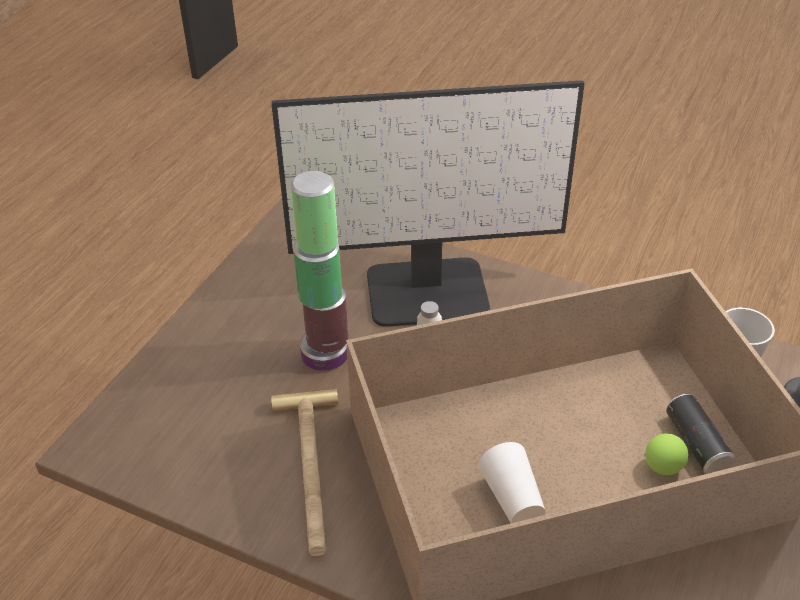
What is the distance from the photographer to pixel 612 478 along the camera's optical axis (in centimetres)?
157.0

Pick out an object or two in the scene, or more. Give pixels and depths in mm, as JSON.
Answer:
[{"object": "can", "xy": [314, 212], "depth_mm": 1524}]

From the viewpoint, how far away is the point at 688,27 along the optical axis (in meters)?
4.265

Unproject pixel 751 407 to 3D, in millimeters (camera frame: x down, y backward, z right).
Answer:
(169, -1571, 553)

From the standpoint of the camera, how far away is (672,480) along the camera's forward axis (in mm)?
1566

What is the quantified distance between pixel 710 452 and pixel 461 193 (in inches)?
23.47

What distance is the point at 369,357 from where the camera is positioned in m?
1.596

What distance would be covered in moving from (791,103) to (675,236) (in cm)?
99.9

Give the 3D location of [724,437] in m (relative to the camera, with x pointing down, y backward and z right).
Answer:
(0.224, -1.628, 0.529)

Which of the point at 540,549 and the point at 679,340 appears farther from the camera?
the point at 679,340

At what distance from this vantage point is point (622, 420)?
1657 mm

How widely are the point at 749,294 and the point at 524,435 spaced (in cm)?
164.7

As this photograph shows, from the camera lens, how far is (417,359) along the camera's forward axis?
5.351 ft

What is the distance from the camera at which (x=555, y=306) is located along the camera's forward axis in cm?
164.0

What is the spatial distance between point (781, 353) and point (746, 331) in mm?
99

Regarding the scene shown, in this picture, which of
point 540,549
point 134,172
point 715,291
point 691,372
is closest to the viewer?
point 540,549

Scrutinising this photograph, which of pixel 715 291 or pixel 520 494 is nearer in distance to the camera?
pixel 520 494

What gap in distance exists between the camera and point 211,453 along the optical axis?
1.619 meters
